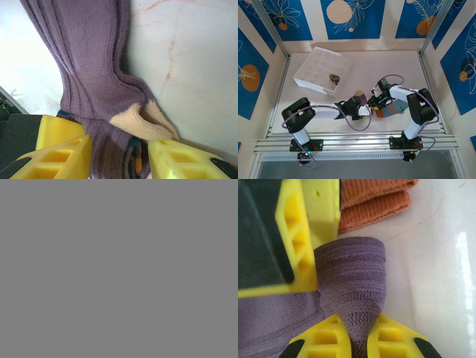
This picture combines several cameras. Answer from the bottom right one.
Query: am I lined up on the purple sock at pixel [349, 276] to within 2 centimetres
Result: No.
